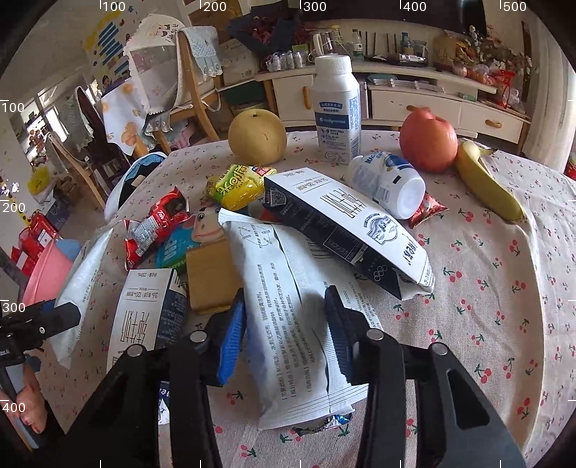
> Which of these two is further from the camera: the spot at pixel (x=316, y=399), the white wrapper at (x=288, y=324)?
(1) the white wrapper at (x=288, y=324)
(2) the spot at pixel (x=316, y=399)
(1)
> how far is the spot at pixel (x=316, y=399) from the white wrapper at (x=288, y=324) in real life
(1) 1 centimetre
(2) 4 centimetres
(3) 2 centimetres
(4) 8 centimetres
(2)
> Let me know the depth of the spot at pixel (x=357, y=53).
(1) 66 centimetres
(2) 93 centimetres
(2)
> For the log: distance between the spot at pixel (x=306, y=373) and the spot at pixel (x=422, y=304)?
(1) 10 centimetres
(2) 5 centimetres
(1)
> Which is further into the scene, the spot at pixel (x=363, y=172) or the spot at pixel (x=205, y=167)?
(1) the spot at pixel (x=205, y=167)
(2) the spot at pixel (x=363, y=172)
(1)
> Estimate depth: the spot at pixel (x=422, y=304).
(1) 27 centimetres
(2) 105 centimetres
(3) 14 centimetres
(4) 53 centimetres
(3)
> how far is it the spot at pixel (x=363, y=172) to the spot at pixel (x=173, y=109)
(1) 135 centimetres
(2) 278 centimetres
(1)
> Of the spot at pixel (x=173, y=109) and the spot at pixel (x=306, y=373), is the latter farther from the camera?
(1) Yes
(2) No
(2)
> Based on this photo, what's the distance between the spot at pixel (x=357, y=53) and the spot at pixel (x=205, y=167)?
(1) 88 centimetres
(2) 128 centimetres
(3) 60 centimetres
(2)
